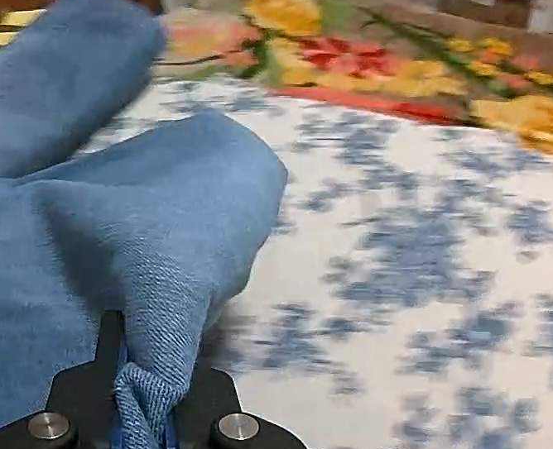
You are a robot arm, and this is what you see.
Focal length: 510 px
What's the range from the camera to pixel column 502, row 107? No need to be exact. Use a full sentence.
The z-distance from the camera to pixel column 502, row 107 is 988mm.
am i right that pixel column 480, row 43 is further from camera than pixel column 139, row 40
Yes
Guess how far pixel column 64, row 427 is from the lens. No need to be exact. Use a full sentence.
From where the picture was taken, pixel column 64, row 427 is about 74mm away.
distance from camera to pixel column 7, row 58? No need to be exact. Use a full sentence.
The camera's distance to pixel column 7, row 58 comes out to 357mm.
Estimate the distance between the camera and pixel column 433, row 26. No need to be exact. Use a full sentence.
In this image, the depth of pixel column 433, row 26 is roughly 1294mm.
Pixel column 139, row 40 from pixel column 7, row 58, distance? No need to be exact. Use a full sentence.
The direct distance between pixel column 139, row 40 and pixel column 7, row 58 works out to 116mm.
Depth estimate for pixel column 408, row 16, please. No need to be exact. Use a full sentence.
The camera's distance to pixel column 408, row 16 comes out to 1353mm.
